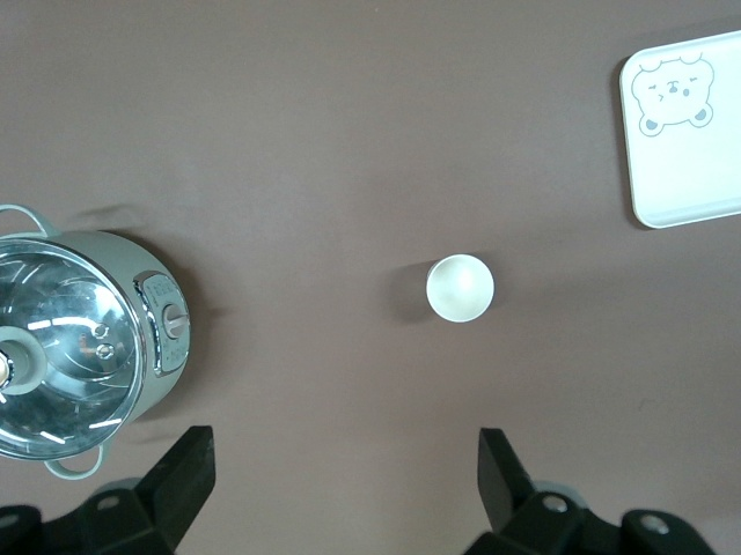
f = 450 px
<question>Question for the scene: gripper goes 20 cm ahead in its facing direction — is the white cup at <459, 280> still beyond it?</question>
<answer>Yep</answer>
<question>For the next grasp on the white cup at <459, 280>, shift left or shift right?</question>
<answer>right</answer>
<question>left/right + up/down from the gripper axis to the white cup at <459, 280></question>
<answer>Right by 10.8 cm, up by 3.3 cm</answer>
